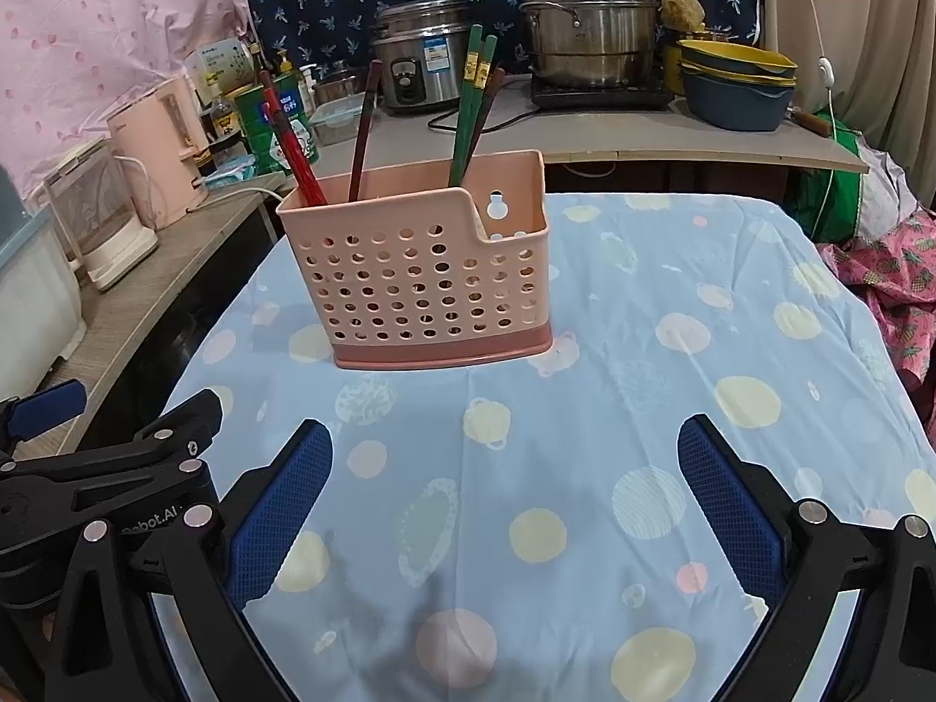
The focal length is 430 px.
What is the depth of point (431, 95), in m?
0.828
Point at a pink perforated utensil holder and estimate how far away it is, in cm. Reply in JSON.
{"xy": [409, 286], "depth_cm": 29.0}
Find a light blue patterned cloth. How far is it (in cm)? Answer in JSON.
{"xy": [505, 561], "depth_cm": 21.5}
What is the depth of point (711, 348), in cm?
31.8
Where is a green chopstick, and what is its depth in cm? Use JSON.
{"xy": [474, 33], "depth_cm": 23.4}
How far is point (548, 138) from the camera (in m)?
0.658
